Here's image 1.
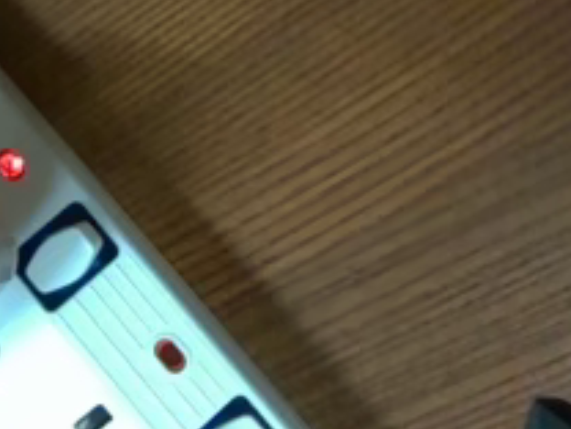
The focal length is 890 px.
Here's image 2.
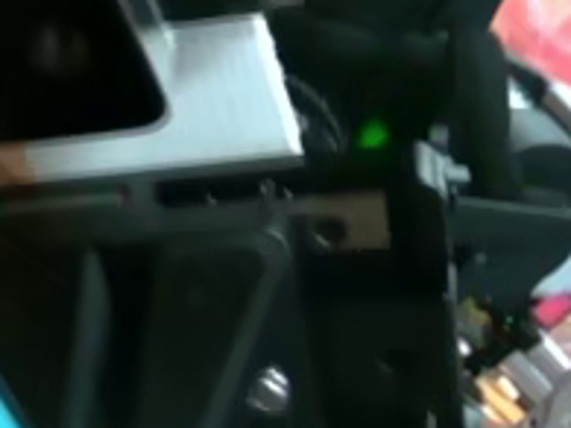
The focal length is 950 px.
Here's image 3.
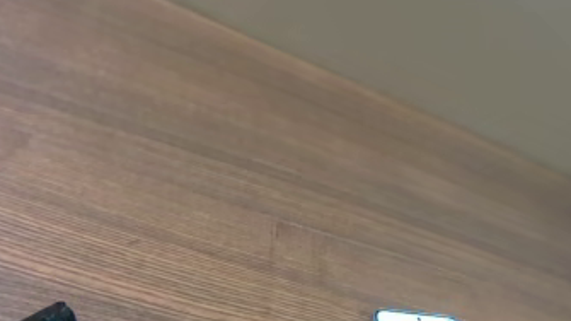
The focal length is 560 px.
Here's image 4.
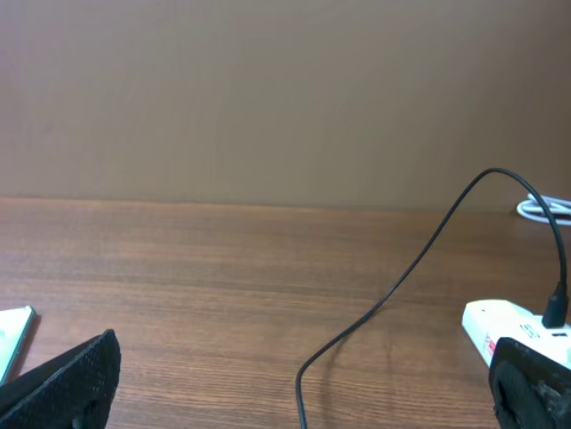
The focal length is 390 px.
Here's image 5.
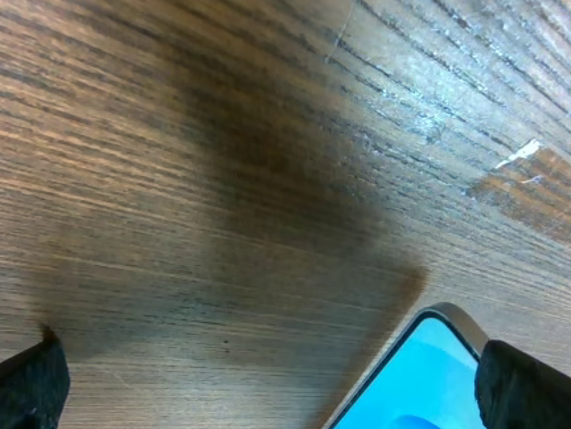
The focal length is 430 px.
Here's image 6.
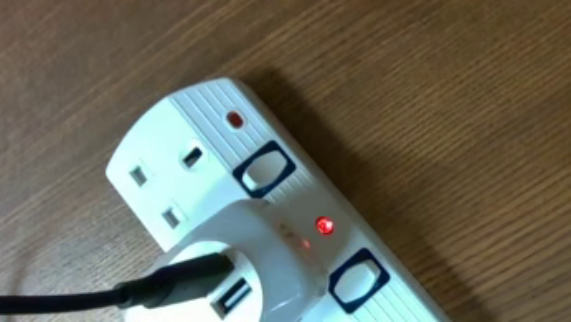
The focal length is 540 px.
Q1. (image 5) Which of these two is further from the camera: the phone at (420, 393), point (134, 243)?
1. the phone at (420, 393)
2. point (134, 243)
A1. 1.

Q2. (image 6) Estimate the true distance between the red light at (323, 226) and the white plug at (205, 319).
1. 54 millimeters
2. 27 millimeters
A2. 1.

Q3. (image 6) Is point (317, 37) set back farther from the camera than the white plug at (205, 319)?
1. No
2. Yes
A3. 2.

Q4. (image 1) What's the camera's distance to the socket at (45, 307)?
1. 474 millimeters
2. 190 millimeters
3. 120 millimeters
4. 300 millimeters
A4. 2.

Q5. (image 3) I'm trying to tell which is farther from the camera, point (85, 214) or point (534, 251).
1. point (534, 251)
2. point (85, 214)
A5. 1.

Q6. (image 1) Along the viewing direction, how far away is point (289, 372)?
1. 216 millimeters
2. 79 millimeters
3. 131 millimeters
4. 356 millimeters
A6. 1.

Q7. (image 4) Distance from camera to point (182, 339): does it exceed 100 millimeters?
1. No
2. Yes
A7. 2.

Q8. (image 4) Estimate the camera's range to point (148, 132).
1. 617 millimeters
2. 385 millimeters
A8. 1.

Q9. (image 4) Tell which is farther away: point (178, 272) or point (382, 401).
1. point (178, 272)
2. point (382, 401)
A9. 1.

